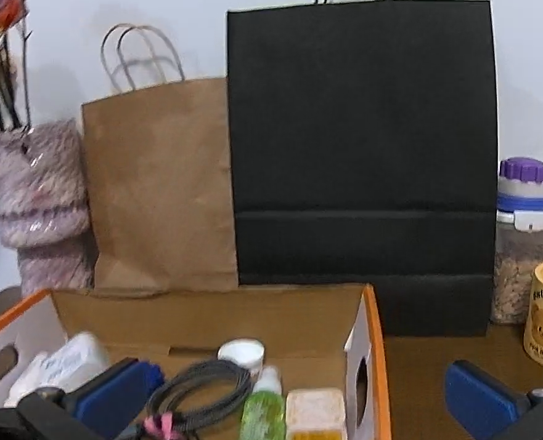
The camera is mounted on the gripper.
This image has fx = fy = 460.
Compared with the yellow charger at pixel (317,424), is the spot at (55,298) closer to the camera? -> no
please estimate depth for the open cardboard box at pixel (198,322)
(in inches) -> 17
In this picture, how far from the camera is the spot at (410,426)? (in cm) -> 30
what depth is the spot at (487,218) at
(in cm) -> 39
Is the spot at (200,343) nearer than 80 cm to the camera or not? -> yes
